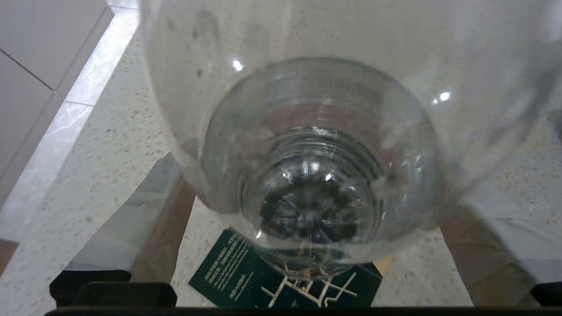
(1) Determine whether point (496, 64) is positioned at a distance of less than 40 centimetres from the camera. True or false?
Solution: true
(2) Determine whether point (135, 116) is positioned at a distance of less than 34 centimetres from the camera. True or false?
Solution: true
(3) Determine whether point (42, 82) is positioned at a distance of less than 70 centimetres from the camera. True or false?
Solution: false
(4) Determine whether point (184, 79) is positioned at a distance of less than 8 centimetres from the camera. True or false?
Solution: false
(5) Determine whether point (217, 17) is positioned at a distance of less than 8 centimetres from the camera. True or false?
Solution: false
(6) Determine whether point (203, 258) is positioned at a distance of less than 30 centimetres from the camera. True or false?
Solution: true
(7) how far away is point (244, 46) from the camera in this shot
Say it as you would aloud.
Solution: nineteen centimetres
(8) Give me the direct distance from point (203, 258) to point (217, 17). Say it as you would aloud.
Solution: sixteen centimetres
